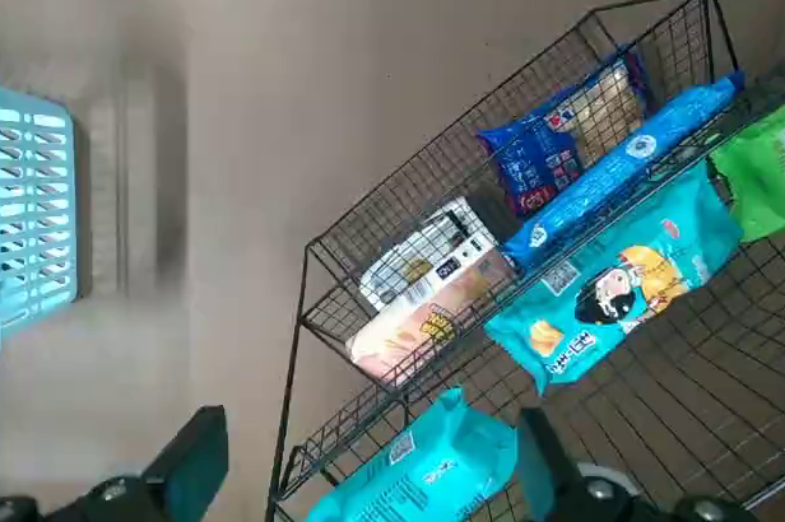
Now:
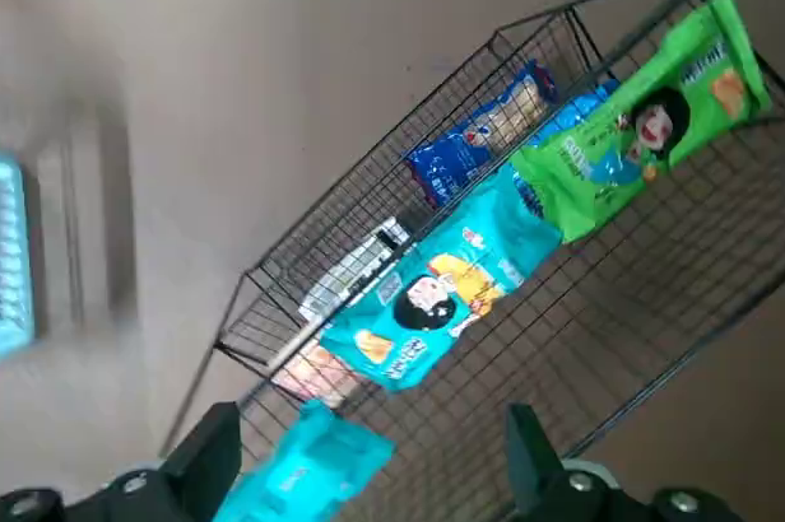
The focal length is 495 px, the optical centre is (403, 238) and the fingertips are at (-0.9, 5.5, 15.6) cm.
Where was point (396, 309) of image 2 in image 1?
[578, 300]
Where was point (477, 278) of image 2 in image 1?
[667, 273]
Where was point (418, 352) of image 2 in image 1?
[585, 346]
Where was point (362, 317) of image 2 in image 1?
[534, 306]
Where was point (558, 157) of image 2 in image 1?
[771, 149]
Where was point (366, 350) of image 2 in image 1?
[536, 342]
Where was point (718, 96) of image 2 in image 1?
out of view
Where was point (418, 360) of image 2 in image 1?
[582, 355]
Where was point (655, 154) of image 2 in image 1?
out of view
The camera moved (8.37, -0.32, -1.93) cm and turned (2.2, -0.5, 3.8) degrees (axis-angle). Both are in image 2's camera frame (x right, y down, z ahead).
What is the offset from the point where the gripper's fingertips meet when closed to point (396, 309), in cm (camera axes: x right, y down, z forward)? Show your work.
In image 1: (578, 300)
Lens distortion: small
Without the rotation = (578, 300) rotated by (-2.2, 0.5, -3.8) degrees = (588, 308)
Disparity in x = 588 - 396 = 192 px
Pixels from centre = 588 - 403 = 185 px
Depth = (focal length * move right - pixels from centre * move ahead) / disparity = (495 * 8.37 - 185 * (-1.93)) / 192 = (4143.15 - (-357.05)) / 192 = 4500.2 / 192 = 23.4 cm
Right of the camera = (x - centre x) * depth / focal length = (396 - 403) * 23.4 / 495 = -0.3 cm
Down from the camera = (y - centre y) * depth / focal length = (309 - 238) * 23.4 / 495 = 3.4 cm
From the fingertips = (right, down, depth) - fingertips = (-0.3, 3.4, 23.4) - (-0.9, 5.5, 15.6) = (0.6, -2.1, 7.8) cm
Between the fingers? no
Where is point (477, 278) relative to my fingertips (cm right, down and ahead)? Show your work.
In image 1: (667, 273)
Lens distortion: small
Without the rotation = (667, 273) rotated by (-2.2, 0.5, -3.8) degrees = (676, 274)
Disparity in x = 676 - 477 = 199 px
Pixels from centre = 676 - 403 = 273 px
Depth = (focal length * move right - pixels from centre * move ahead) / disparity = (495 * 8.37 - 273 * (-1.93)) / 199 = (4143.15 - (-526.89)) / 199 = 4670.04 / 199 = 23.5 cm
Right of the camera = (x - centre x) * depth / focal length = (477 - 403) * 23.5 / 495 = 3.5 cm
Down from the camera = (y - centre y) * depth / focal length = (278 - 238) * 23.5 / 495 = 1.9 cm
From the fingertips = (right, down, depth) - fingertips = (3.5, 1.9, 23.5) - (-0.9, 5.5, 15.6) = (4.4, -3.6, 7.9) cm
Between the fingers? no
